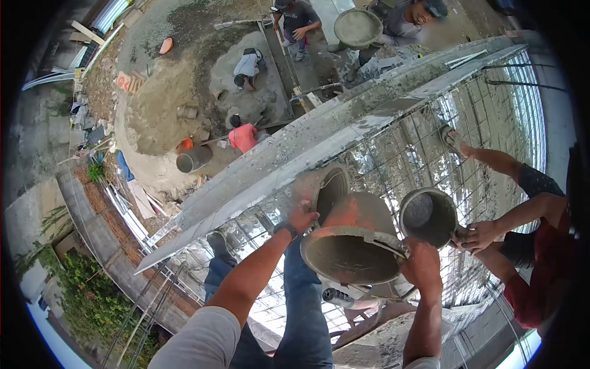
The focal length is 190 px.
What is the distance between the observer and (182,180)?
3.854 m

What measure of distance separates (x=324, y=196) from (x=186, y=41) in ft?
16.678

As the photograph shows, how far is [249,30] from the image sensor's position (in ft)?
9.012

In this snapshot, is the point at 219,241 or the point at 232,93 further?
the point at 232,93

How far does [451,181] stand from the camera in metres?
0.912

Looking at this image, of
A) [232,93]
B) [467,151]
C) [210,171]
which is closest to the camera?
[467,151]

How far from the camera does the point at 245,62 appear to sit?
265.7 centimetres

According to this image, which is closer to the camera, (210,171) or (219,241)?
(219,241)

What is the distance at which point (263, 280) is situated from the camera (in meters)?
0.390

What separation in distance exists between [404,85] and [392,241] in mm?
1183

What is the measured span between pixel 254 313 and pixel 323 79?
13.933 feet

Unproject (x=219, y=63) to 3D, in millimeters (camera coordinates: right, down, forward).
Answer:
(-1623, -2690, 3171)

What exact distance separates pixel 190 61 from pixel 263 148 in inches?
157.49

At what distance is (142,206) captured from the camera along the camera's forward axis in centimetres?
423.2

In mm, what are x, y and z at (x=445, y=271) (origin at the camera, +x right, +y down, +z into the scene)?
(1355, 747, 1169)

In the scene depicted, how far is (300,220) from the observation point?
541mm

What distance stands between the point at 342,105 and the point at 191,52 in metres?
4.342

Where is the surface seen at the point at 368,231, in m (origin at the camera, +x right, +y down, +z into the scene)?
(0.151, 0.088, 0.361)

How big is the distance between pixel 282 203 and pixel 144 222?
5.899 metres

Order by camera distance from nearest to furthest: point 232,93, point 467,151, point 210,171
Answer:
point 467,151
point 232,93
point 210,171

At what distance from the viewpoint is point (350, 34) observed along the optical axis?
738mm

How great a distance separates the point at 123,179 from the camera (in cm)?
404.7
